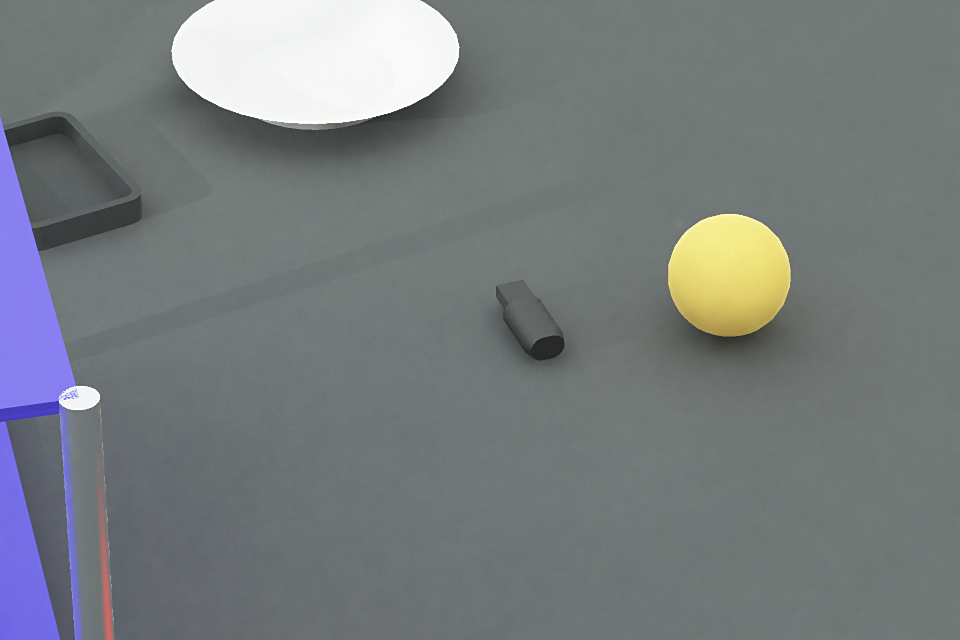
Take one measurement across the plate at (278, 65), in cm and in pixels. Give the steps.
True span ~ 13.7 cm
Endpoints: (174, 65), (455, 65)
Span in pixels = 455 - 174 = 281 px
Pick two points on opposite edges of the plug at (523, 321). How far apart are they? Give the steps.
True span ~ 1.9 cm
Endpoints: (511, 331), (545, 307)
Span in pixels = sqrt((545 - 511)**2 + (331 - 307)**2) = 42 px
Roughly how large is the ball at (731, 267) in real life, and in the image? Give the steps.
True span ~ 5.4 cm
Endpoints: (710, 333), (748, 217)
Span in pixels = sqrt((748 - 710)**2 + (333 - 217)**2) = 122 px
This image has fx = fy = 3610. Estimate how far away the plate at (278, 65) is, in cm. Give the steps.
Depth = focal length * true span / span in pixels = 3610 * 13.7 / 281 = 176.0 cm
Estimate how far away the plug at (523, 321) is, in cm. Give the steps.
Depth = focal length * true span / span in pixels = 3610 * 1.9 / 42 = 163.3 cm
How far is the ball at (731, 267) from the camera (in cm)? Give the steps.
Depth = focal length * true span / span in pixels = 3610 * 5.4 / 122 = 159.8 cm
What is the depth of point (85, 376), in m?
1.58
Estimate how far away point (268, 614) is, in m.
1.45
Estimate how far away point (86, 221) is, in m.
1.67
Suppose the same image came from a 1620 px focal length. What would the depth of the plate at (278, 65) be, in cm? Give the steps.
Depth = focal length * true span / span in pixels = 1620 * 13.7 / 281 = 79.0 cm
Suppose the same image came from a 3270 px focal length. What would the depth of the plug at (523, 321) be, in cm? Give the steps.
Depth = focal length * true span / span in pixels = 3270 * 1.9 / 42 = 147.9 cm
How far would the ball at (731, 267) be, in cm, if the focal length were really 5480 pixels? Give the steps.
Depth = focal length * true span / span in pixels = 5480 * 5.4 / 122 = 242.6 cm
